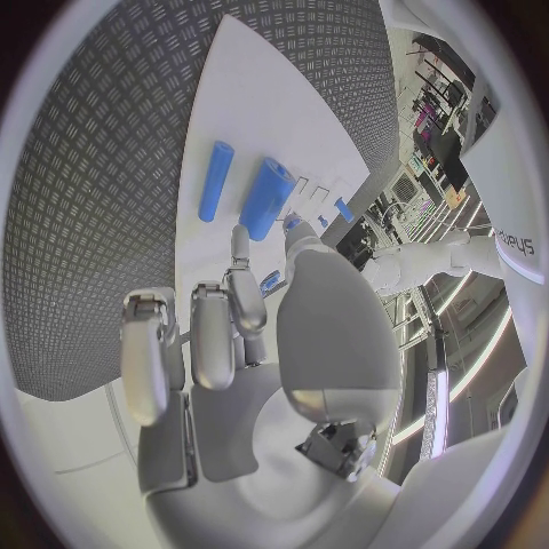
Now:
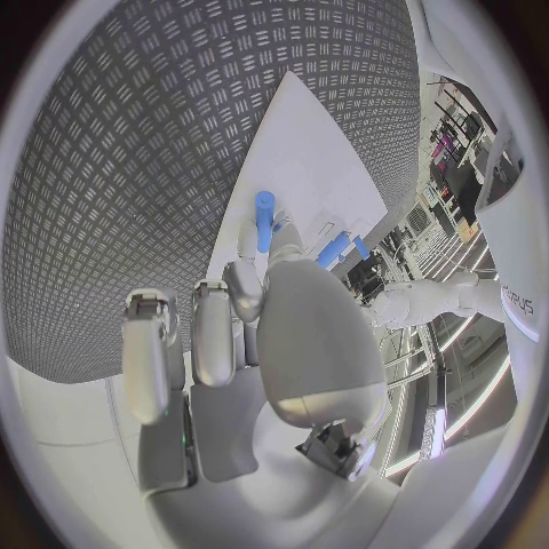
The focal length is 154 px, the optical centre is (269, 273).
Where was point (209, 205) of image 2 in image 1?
[162, 167]
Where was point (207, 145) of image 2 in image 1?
[150, 102]
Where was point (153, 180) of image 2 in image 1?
[102, 149]
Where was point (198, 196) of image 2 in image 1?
[148, 158]
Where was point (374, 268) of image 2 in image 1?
[364, 240]
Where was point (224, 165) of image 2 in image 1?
[170, 119]
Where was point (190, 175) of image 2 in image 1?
[136, 136]
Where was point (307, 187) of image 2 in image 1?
[268, 136]
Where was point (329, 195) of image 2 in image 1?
[298, 146]
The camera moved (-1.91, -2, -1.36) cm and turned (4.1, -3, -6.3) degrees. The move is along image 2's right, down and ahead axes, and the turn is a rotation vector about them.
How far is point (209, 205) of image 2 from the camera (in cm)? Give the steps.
In image 1: (162, 167)
Lens distortion: too large to triangulate
Depth ~ 10.0 cm
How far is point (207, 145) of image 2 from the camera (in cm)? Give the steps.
In image 1: (150, 102)
Lens distortion: too large to triangulate
Depth ~ 7.0 cm
